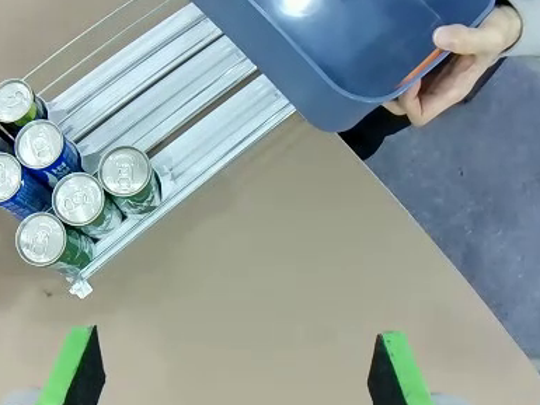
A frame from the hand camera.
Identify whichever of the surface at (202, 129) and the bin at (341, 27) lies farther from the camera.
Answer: the surface at (202, 129)
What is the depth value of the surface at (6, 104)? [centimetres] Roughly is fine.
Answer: 48 cm
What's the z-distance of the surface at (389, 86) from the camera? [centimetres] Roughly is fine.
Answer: 44 cm
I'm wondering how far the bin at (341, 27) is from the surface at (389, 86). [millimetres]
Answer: 71 mm
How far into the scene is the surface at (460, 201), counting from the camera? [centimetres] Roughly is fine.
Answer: 163 cm
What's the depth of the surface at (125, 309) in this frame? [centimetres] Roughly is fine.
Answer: 58 cm
